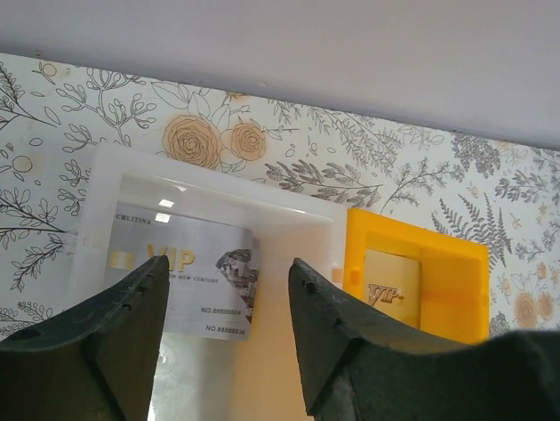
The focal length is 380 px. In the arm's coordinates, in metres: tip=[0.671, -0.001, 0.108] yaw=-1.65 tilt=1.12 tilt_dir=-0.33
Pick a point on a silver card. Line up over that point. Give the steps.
Silver card: at (200, 258)
Where the gripper would land: (162, 273)
Offset right in the image ≈ 0.014 m
Offset up in the image ≈ 0.008 m
Image right, in the arm's axes = (cos(yaw), sin(yaw)) = (cos(-1.65), sin(-1.65)) = (-0.079, -0.997)
Image up, in the arm's axes = (-sin(yaw), cos(yaw)) = (0.997, -0.079)
Move = offset right × image right + offset up × image up = 0.014 × (-0.079, -0.997) + 0.008 × (0.997, -0.079) = (0.007, -0.015) m
Goal = tip + move = (0.671, -0.001) + (0.007, -0.015) = (0.678, -0.016) m
Length of the move = √(0.007² + (-0.015)²) = 0.017 m
Lined up to begin with (within 0.02 m)? 0.017 < 0.02, so yes
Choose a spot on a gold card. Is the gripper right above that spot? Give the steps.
Gold card: at (393, 285)
Where the gripper would land: (162, 273)
Offset right in the image ≈ 0.142 m
Offset up in the image ≈ -0.006 m
Image right, in the arm's axes = (cos(yaw), sin(yaw)) = (cos(-1.65), sin(-1.65)) = (-0.079, -0.997)
Image up, in the arm's axes = (-sin(yaw), cos(yaw)) = (0.997, -0.079)
Move = offset right × image right + offset up × image up = 0.142 × (-0.079, -0.997) + (-0.006) × (0.997, -0.079) = (-0.017, -0.141) m
Goal = tip + move = (0.671, -0.001) + (-0.017, -0.141) = (0.654, -0.142) m
Length of the move = √((-0.017)² + (-0.141)²) = 0.142 m
Lined up (within 0.02 m)? 0.142 ≥ 0.02, so no
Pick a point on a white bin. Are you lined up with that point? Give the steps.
White bin: at (119, 169)
Where the gripper would land: (162, 273)
Offset right in the image ≈ -0.042 m
Offset up in the image ≈ 0.035 m
Image right, in the arm's axes = (cos(yaw), sin(yaw)) = (cos(-1.65), sin(-1.65)) = (-0.079, -0.997)
Image up, in the arm's axes = (-sin(yaw), cos(yaw)) = (0.997, -0.079)
Move = offset right × image right + offset up × image up = -0.042 × (-0.079, -0.997) + 0.035 × (0.997, -0.079) = (0.038, 0.039) m
Goal = tip + move = (0.671, -0.001) + (0.038, 0.039) = (0.709, 0.038) m
Length of the move = √(0.038² + 0.039²) = 0.054 m
Lined up (within 0.02 m)? 0.054 ≥ 0.02, so no
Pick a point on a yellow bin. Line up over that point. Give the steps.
Yellow bin: at (459, 285)
Where the gripper would land: (162, 273)
Offset right in the image ≈ 0.173 m
Offset up in the image ≈ -0.005 m
Image right, in the arm's axes = (cos(yaw), sin(yaw)) = (cos(-1.65), sin(-1.65)) = (-0.079, -0.997)
Image up, in the arm's axes = (-sin(yaw), cos(yaw)) = (0.997, -0.079)
Move = offset right × image right + offset up × image up = 0.173 × (-0.079, -0.997) + (-0.005) × (0.997, -0.079) = (-0.019, -0.172) m
Goal = tip + move = (0.671, -0.001) + (-0.019, -0.172) = (0.652, -0.173) m
Length of the move = √((-0.019)² + (-0.172)²) = 0.173 m
Lined up to begin with (within 0.02 m)? 0.173 ≥ 0.02, so no
